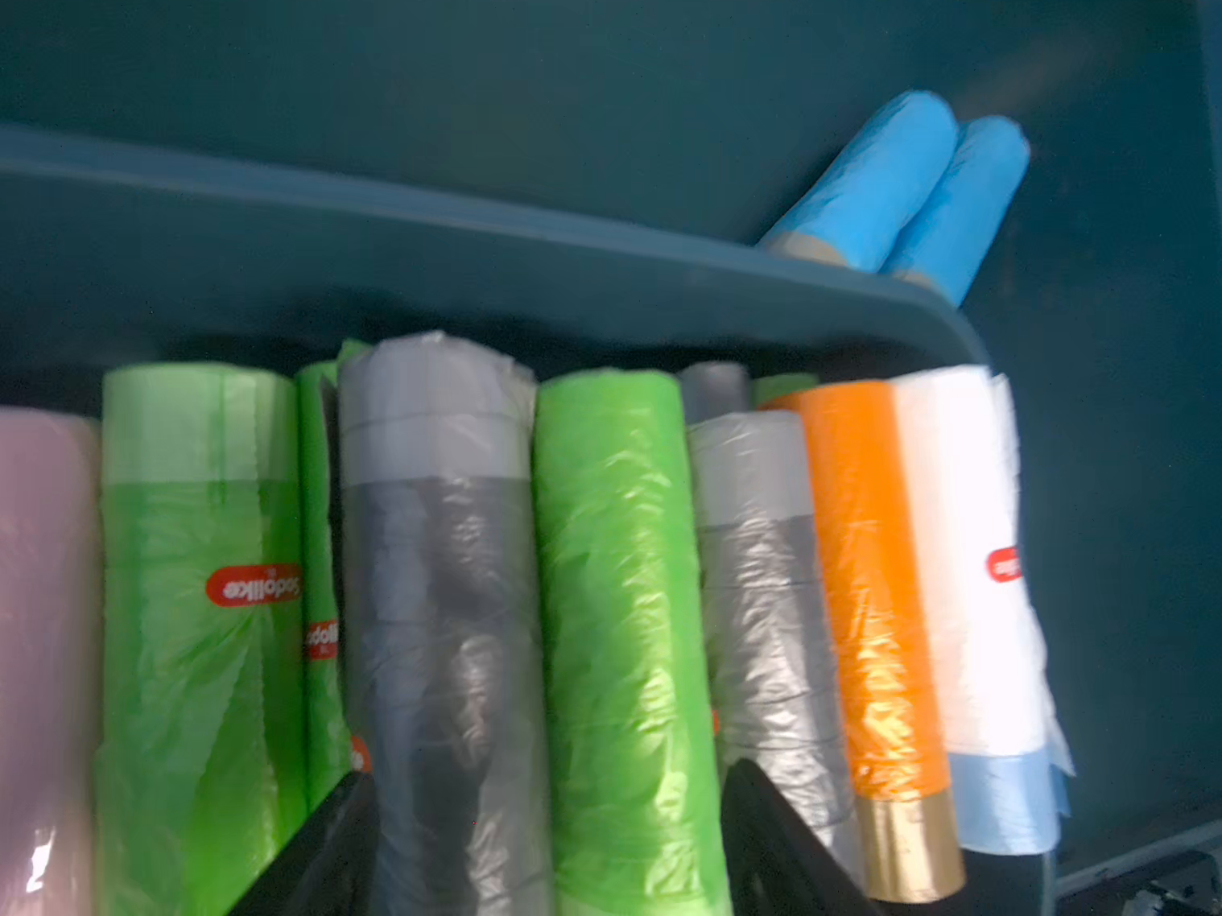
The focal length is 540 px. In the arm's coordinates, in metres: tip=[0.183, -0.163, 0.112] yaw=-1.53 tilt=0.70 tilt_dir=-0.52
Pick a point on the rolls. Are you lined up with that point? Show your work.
Rolls: pixel (617, 586)
Spot straight below the gripper: (500, 730)
Error right in the image ≈ 0.027 m
Error up in the image ≈ 0.027 m
Image right, in the arm's axes = (cos(yaw), sin(yaw)) = (cos(-1.53), sin(-1.53)) = (0.041, -0.999)
Image up, in the arm's axes = (-sin(yaw), cos(yaw)) = (0.999, 0.041)
Move = error right · image right + error up · image up = 0.027 · (0.041, -0.999) + 0.027 · (0.999, 0.041) = (0.028, -0.026) m
Target = tip + move = (0.183, -0.163) + (0.028, -0.026) = (0.211, -0.189) m
Length of the move = √(0.028² + (-0.026)²) = 0.038 m
Lined up (within 0.02 m)? 0.038 ≥ 0.02, so no
